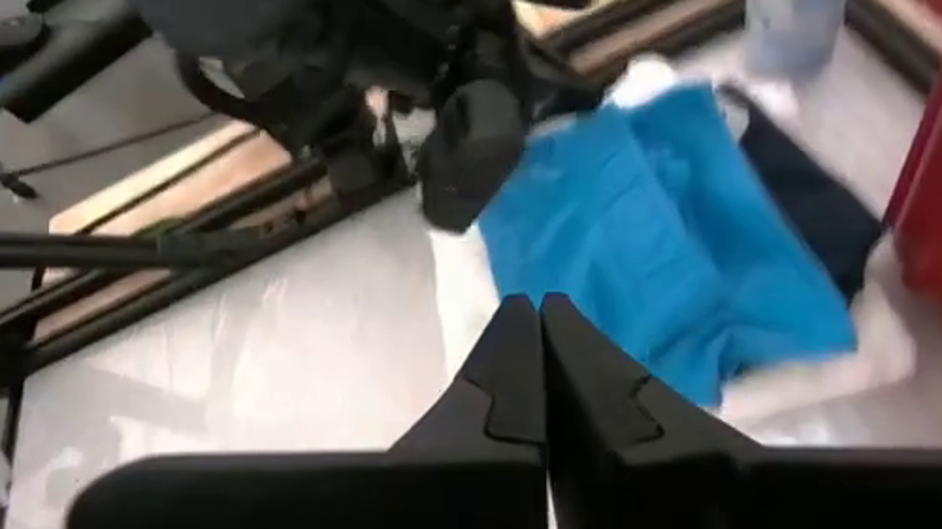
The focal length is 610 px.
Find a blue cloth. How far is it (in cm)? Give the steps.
Location: (632, 221)
Endpoints: (565, 128), (724, 380)
Apparent span = sqrt((724 - 565)**2 + (380 - 128)**2) = 298 px
Real span ~ 15.0 cm
Distance = focal length * real span / apparent span = 610 * 15.0 / 298 = 30.7 cm
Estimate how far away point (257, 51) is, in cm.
19.7
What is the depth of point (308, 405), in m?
0.419
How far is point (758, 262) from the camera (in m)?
0.283
